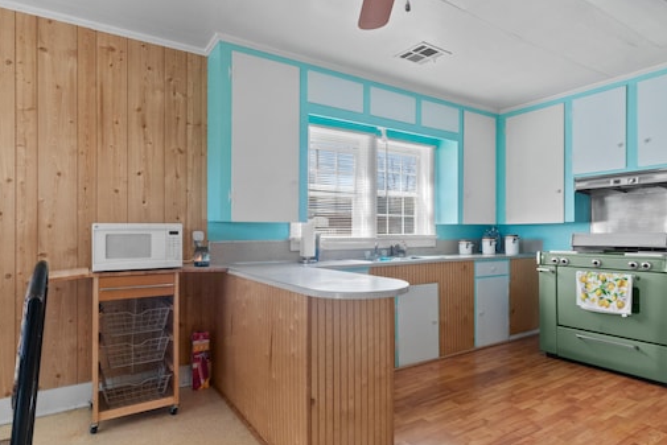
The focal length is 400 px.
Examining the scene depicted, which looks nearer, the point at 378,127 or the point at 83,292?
the point at 83,292

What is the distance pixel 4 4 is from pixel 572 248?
198 inches

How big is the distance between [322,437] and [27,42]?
301 centimetres

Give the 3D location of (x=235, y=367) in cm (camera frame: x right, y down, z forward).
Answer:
(-65, 96, 264)

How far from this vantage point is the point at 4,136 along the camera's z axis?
8.29 feet

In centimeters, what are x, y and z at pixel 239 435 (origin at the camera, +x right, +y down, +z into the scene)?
(-55, 124, 232)

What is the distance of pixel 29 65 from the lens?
103 inches

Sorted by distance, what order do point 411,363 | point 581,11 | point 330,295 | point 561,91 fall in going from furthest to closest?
point 561,91
point 411,363
point 581,11
point 330,295

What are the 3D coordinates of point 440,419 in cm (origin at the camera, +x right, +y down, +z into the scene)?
(68, 125, 253)

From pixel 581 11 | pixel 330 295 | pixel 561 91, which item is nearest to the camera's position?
pixel 330 295

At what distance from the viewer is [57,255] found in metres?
2.67

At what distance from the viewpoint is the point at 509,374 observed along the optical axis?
10.9 ft

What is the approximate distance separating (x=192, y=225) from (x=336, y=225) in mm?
1370

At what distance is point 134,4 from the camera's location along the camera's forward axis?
2.59 m

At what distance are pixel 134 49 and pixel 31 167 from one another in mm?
1101

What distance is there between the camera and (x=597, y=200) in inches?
164

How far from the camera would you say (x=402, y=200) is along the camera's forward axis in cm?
443

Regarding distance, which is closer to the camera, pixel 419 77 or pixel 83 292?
pixel 83 292

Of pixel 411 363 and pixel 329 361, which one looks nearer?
pixel 329 361

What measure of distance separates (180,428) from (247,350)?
2.00 ft

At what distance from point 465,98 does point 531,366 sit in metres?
2.80

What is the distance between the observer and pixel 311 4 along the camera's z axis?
101 inches

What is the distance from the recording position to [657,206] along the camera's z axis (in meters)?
3.71
